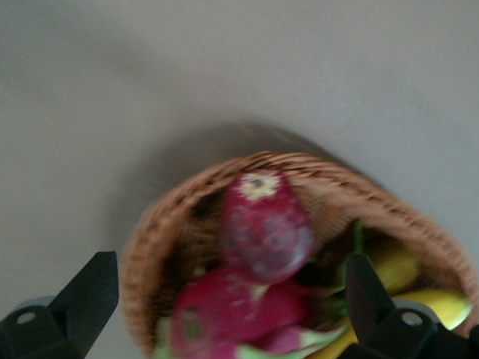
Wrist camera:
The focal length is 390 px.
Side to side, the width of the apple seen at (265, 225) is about 0.067 m.
